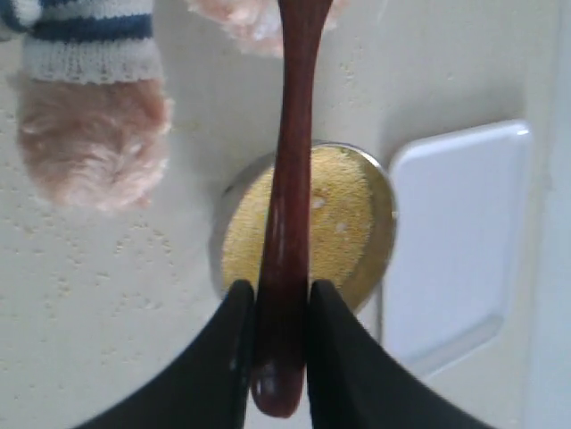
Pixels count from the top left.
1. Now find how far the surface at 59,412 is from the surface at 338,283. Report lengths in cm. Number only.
21
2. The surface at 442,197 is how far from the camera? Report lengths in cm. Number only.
44
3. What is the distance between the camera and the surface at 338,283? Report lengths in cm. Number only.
33
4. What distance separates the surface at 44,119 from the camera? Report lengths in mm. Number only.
136
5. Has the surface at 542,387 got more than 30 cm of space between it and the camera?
Yes.
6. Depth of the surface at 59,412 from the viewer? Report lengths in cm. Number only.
29
